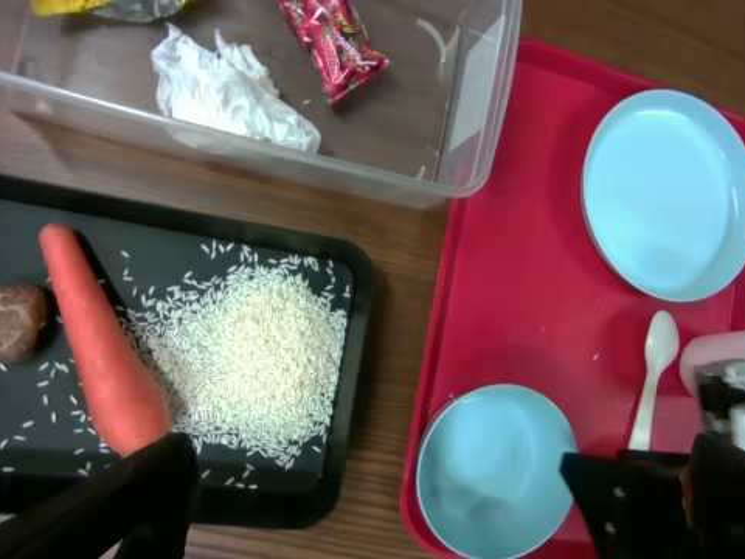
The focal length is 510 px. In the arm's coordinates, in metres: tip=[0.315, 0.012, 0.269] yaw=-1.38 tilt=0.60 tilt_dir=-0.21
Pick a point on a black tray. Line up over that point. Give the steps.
Black tray: pixel (2, 207)
Where the gripper would land: (343, 362)
Gap right in the image ≈ -0.214 m
Gap up in the image ≈ 0.096 m
Image right, in the arm's axes = (cos(yaw), sin(yaw)) = (cos(-1.38), sin(-1.38)) = (0.190, -0.982)
Image up, in the arm's axes = (-sin(yaw), cos(yaw)) = (0.982, 0.190)
Move = gap right × image right + gap up × image up = -0.214 × (0.190, -0.982) + 0.096 × (0.982, 0.190) = (0.054, 0.228) m
Goal = tip + move = (0.315, 0.012) + (0.054, 0.228) = (0.369, 0.240) m
Length of the move = √(0.054² + 0.228²) = 0.234 m
Lined up to begin with (within 0.02 m)? 0.234 ≥ 0.02, so no
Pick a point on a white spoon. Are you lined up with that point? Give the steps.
White spoon: pixel (665, 334)
Where the gripper would land: (343, 362)
Gap right in the image ≈ 0.274 m
Gap up in the image ≈ 0.020 m
Image right, in the arm's axes = (cos(yaw), sin(yaw)) = (cos(-1.38), sin(-1.38)) = (0.190, -0.982)
Image up, in the arm's axes = (-sin(yaw), cos(yaw)) = (0.982, 0.190)
Move = gap right × image right + gap up × image up = 0.274 × (0.190, -0.982) + 0.020 × (0.982, 0.190) = (0.072, -0.265) m
Goal = tip + move = (0.315, 0.012) + (0.072, -0.265) = (0.387, -0.253) m
Length of the move = √(0.072² + (-0.265)²) = 0.275 m
Lined up (within 0.02 m)? 0.275 ≥ 0.02, so no
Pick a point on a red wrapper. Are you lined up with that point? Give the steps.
Red wrapper: pixel (326, 24)
Where the gripper would land: (343, 362)
Gap right in the image ≈ -0.021 m
Gap up in the image ≈ 0.235 m
Image right, in the arm's axes = (cos(yaw), sin(yaw)) = (cos(-1.38), sin(-1.38)) = (0.190, -0.982)
Image up, in the arm's axes = (-sin(yaw), cos(yaw)) = (0.982, 0.190)
Move = gap right × image right + gap up × image up = -0.021 × (0.190, -0.982) + 0.235 × (0.982, 0.190) = (0.227, 0.065) m
Goal = tip + move = (0.315, 0.012) + (0.227, 0.065) = (0.542, 0.077) m
Length of the move = √(0.227² + 0.065²) = 0.236 m
Lined up (within 0.02 m)? 0.236 ≥ 0.02, so no
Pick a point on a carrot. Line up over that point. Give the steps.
Carrot: pixel (126, 398)
Where the gripper would land: (343, 362)
Gap right in the image ≈ -0.128 m
Gap up in the image ≈ -0.018 m
Image right, in the arm's axes = (cos(yaw), sin(yaw)) = (cos(-1.38), sin(-1.38)) = (0.190, -0.982)
Image up, in the arm's axes = (-sin(yaw), cos(yaw)) = (0.982, 0.190)
Move = gap right × image right + gap up × image up = -0.128 × (0.190, -0.982) + (-0.018) × (0.982, 0.190) = (-0.042, 0.122) m
Goal = tip + move = (0.315, 0.012) + (-0.042, 0.122) = (0.273, 0.134) m
Length of the move = √((-0.042)² + 0.122²) = 0.129 m
Lined up to begin with (within 0.02 m)? 0.129 ≥ 0.02, so no
